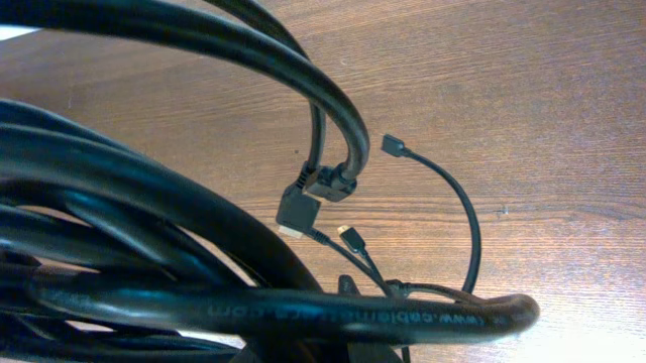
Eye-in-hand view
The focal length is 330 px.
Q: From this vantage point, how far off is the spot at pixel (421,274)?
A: ~37.0 centimeters
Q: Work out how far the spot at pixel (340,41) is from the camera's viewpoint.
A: ~45.3 centimeters
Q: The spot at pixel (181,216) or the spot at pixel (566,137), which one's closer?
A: the spot at pixel (181,216)
